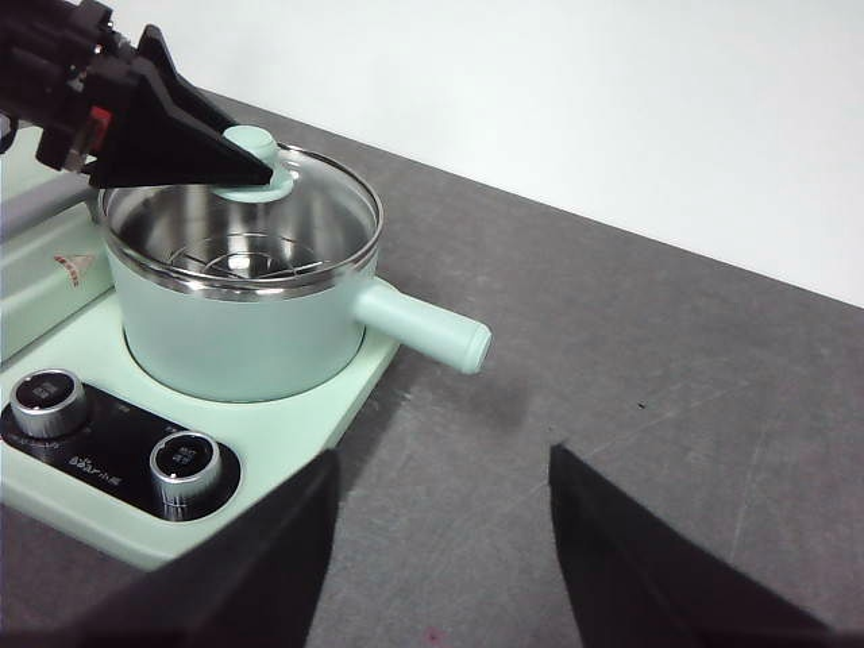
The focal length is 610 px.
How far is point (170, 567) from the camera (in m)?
0.080
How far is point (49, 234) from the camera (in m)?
0.379
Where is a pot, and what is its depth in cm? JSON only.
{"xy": [250, 297], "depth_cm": 31.4}
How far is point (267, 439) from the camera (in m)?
0.349
